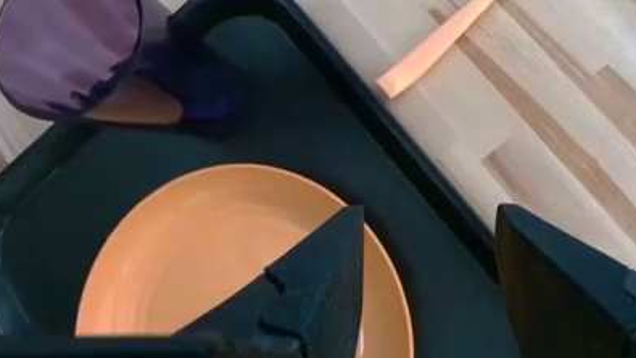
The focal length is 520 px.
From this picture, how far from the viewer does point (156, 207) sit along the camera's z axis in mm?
413

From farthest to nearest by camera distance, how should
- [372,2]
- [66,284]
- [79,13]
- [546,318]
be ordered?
[66,284] > [372,2] > [79,13] > [546,318]

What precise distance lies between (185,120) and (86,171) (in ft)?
0.479

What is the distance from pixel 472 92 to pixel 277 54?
0.157 metres

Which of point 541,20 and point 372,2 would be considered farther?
point 372,2

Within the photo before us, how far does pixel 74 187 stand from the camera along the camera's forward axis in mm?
469

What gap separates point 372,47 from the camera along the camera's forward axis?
1.307 feet

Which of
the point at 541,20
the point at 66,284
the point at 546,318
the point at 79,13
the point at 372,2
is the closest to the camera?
the point at 546,318

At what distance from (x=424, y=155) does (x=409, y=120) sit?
0.121 feet

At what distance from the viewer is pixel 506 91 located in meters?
0.365

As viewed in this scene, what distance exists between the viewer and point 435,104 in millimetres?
381

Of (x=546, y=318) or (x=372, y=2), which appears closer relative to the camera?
(x=546, y=318)

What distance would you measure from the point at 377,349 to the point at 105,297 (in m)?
0.210

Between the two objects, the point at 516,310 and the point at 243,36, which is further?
the point at 243,36

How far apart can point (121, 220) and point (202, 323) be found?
41.6cm

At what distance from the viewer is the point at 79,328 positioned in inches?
16.61

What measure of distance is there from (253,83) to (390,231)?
0.526 ft

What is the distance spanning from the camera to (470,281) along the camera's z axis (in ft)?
1.197

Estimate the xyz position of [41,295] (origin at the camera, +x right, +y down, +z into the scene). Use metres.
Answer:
(-0.226, 0.095, 0.472)

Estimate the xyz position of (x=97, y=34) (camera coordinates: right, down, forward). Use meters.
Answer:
(-0.127, -0.084, 0.315)

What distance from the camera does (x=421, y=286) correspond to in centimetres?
37.6

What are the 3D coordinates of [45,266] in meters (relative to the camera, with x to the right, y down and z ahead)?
(-0.223, 0.071, 0.472)

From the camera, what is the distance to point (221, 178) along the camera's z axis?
1.322 ft
